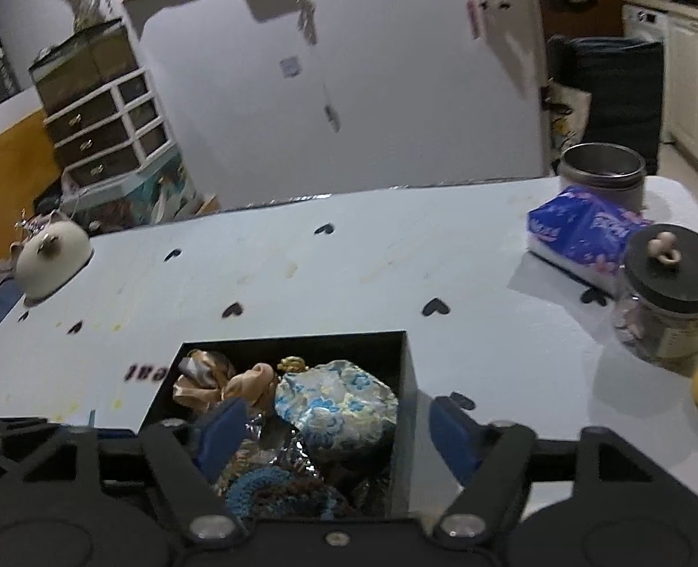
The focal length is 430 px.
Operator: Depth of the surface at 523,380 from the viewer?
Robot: 33.0 cm
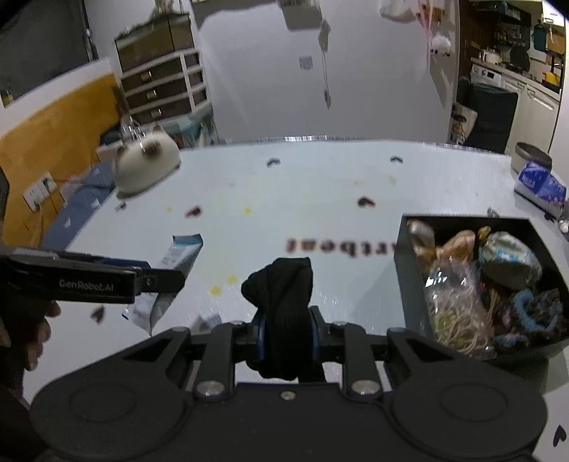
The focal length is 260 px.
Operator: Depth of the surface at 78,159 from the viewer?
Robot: 90.6 cm
